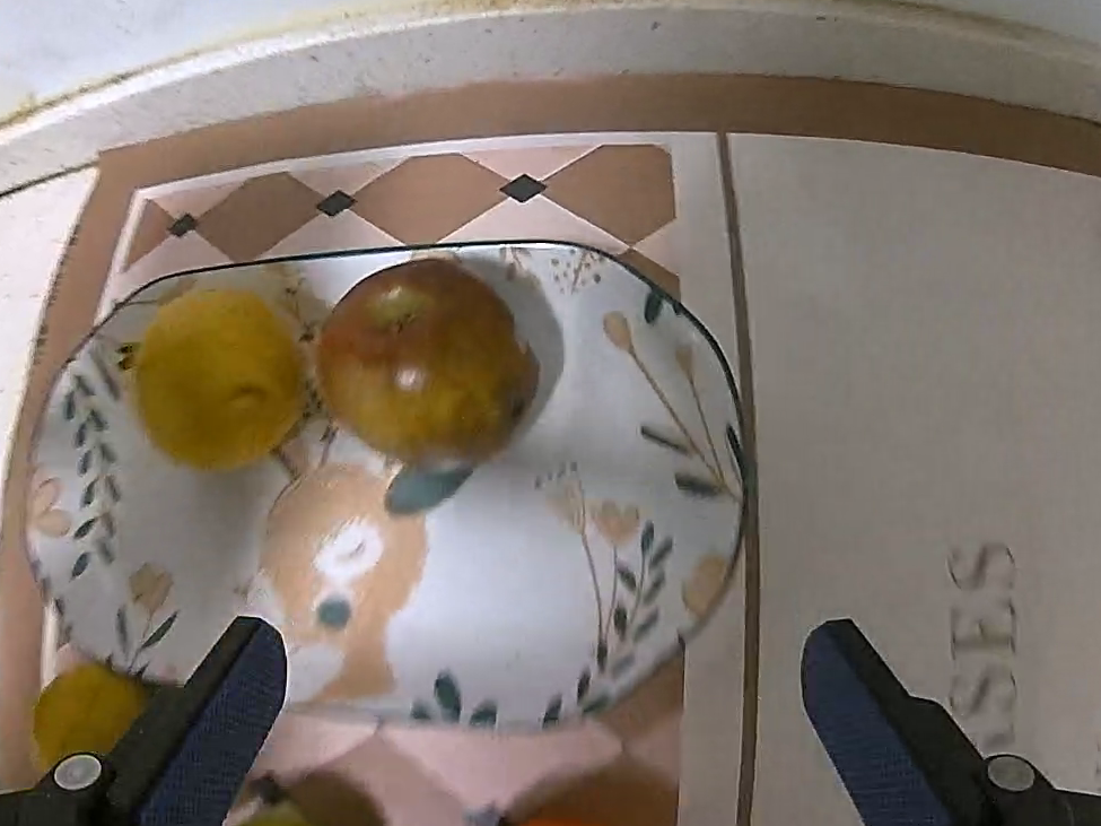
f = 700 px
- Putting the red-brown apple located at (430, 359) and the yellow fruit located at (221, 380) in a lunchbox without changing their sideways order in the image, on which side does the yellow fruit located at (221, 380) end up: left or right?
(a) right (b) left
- b
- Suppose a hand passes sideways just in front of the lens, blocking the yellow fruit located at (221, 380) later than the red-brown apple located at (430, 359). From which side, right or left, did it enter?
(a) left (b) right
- b
